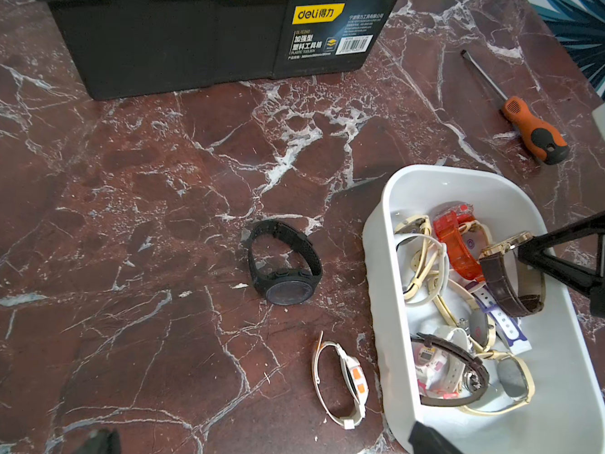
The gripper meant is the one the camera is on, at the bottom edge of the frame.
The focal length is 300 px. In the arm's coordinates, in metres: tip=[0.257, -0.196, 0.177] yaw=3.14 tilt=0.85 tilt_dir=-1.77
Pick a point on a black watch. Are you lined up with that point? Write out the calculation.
Black watch: at (287, 287)
Going straight down, the gripper lands at: (221, 411)
Error right in the image: about 0.048 m
Error up in the image: about 0.090 m
Image right, in the arm's axes = (cos(yaw), sin(yaw)) = (cos(3.14), sin(3.14)) = (-1.000, 0.002)
Image up, in the arm's axes = (-sin(yaw), cos(yaw)) = (-0.002, -1.000)
Move = error right * image right + error up * image up = 0.048 * (-1.000, 0.002) + 0.090 * (-0.002, -1.000) = (-0.048, -0.090) m
Target = tip + move = (0.257, -0.196) + (-0.048, -0.090) = (0.209, -0.286) m
Length of the move = sqrt((-0.048)^2 + (-0.090)^2) = 0.102 m
Lined up (within 0.02 m)? 0.102 >= 0.02, so no
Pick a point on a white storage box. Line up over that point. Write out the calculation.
White storage box: at (541, 447)
Going straight down, the gripper lands at: (221, 411)
Error right in the image: about 0.251 m
Error up in the image: about -0.028 m
Image right, in the arm's axes = (cos(yaw), sin(yaw)) = (cos(3.14), sin(3.14)) = (-1.000, 0.002)
Image up, in the arm's axes = (-sin(yaw), cos(yaw)) = (-0.002, -1.000)
Move = error right * image right + error up * image up = 0.251 * (-1.000, 0.002) + (-0.028) * (-0.002, -1.000) = (-0.251, 0.029) m
Target = tip + move = (0.257, -0.196) + (-0.251, 0.029) = (0.006, -0.167) m
Length of the move = sqrt((-0.251)^2 + 0.029^2) = 0.253 m
Lined up before moving (within 0.02 m)? 0.253 >= 0.02, so no
